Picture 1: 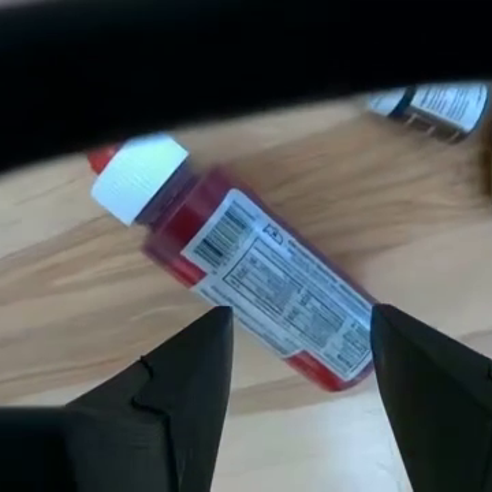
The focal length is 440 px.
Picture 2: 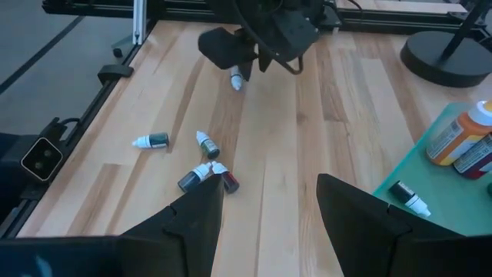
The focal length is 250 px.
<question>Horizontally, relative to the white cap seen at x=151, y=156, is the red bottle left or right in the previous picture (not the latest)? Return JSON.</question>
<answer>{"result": "right"}</answer>
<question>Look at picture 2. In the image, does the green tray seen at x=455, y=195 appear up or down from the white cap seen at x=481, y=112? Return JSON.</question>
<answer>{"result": "down"}</answer>
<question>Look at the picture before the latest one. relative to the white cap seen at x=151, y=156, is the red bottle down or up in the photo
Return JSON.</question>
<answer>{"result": "down"}</answer>
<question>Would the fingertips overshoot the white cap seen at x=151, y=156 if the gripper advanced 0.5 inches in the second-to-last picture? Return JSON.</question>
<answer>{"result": false}</answer>
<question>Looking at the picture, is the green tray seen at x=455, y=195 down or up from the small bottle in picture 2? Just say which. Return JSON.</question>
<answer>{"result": "down"}</answer>
